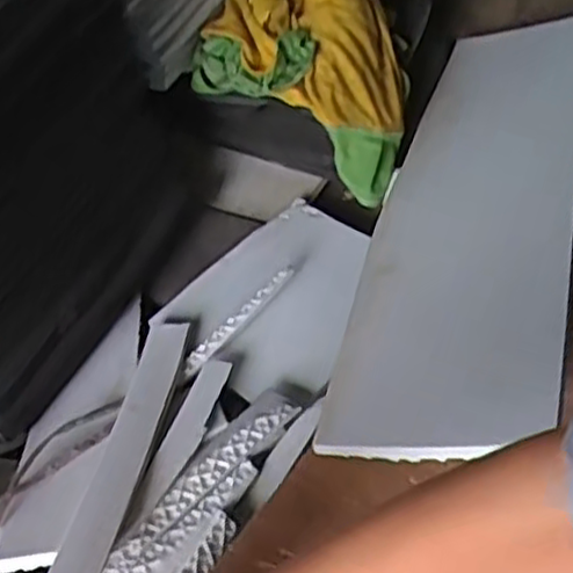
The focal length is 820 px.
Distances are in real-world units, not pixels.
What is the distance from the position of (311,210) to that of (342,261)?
74 millimetres

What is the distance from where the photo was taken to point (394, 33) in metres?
0.838

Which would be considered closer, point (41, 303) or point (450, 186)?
point (41, 303)

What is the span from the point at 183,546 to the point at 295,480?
90 millimetres

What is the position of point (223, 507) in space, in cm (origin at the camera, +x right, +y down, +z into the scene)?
(-4.5, 15.9, 58.2)

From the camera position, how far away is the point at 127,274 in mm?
750

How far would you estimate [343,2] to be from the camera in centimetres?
77.8

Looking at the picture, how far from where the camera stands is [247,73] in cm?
74.5

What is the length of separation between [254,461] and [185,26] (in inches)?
15.95

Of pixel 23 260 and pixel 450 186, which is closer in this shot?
pixel 23 260

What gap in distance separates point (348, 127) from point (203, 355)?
25.1cm

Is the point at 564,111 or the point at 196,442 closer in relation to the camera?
the point at 196,442

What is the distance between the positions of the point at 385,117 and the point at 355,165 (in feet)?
0.203

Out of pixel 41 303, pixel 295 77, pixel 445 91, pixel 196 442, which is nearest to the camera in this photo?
pixel 196 442

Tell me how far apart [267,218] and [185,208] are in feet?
0.266

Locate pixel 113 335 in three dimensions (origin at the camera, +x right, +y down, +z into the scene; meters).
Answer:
(-0.155, 0.044, 0.732)

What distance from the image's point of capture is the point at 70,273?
0.706m

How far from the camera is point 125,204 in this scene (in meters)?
0.747

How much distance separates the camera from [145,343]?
712 millimetres

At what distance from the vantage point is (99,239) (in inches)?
28.66

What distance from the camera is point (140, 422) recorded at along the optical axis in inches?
24.96

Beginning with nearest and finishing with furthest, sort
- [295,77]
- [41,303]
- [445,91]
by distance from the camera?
1. [41,303]
2. [295,77]
3. [445,91]

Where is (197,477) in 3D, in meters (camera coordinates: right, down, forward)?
(-0.065, 0.139, 0.591)
